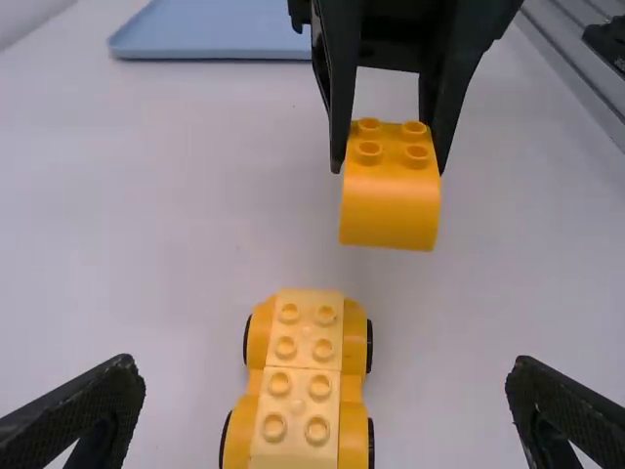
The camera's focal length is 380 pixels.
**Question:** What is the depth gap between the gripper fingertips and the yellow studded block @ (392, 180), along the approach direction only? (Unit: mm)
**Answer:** Approximately 47mm

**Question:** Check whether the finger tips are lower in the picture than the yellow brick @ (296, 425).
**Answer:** No

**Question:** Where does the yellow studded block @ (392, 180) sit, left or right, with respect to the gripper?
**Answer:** Right

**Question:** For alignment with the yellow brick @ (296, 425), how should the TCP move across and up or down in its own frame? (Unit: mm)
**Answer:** Left by 10mm and down by 51mm

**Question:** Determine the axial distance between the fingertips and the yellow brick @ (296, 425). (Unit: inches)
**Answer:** Approximately 1.0in

